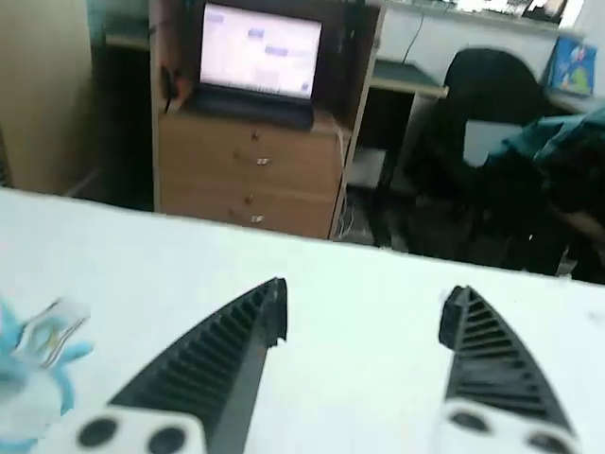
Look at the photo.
the lit screen at column 259, row 57 to pixel column 214, row 90 dist ... 7.0 inches.
depth order pixel column 267, row 408 vs pixel column 526, row 288 - farther ... Pixel column 526, row 288.
pixel of the wooden drawer cabinet ... column 250, row 175
